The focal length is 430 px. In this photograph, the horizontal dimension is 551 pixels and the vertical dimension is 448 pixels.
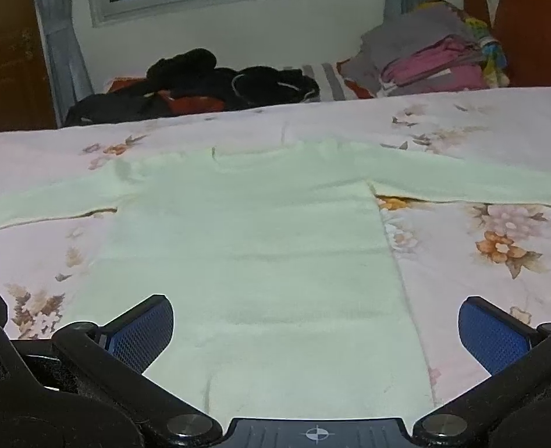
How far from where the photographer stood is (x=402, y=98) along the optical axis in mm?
901

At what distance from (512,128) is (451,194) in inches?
11.28

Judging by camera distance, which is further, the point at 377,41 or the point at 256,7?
the point at 256,7

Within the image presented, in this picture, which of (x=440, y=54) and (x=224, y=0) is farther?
(x=224, y=0)

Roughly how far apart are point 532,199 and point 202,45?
2054 mm

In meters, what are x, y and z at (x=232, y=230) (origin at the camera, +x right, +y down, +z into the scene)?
(-0.057, 0.008, 0.570)

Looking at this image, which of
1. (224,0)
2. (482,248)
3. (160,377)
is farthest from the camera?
(224,0)

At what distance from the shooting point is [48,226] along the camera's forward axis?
24.77 inches

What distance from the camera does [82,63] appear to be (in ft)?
7.145

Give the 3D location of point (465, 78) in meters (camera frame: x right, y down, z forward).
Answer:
(0.742, -0.571, 1.528)

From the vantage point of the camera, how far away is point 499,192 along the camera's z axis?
1.884 ft

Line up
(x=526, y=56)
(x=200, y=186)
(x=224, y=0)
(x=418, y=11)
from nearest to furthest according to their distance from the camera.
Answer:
(x=200, y=186) < (x=526, y=56) < (x=418, y=11) < (x=224, y=0)

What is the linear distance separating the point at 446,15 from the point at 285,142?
1431mm

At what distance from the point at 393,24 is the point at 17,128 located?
7.575 feet

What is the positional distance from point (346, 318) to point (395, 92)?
1387 millimetres

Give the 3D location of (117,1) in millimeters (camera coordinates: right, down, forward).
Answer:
(-911, -1210, 2080)

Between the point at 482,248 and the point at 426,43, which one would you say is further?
the point at 426,43

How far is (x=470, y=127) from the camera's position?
29.78 inches

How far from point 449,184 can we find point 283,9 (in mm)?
1855

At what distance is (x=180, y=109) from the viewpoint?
159.2cm

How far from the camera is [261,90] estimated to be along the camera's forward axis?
5.306 feet

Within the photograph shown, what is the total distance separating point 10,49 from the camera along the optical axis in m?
2.104

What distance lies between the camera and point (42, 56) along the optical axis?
7.035 feet
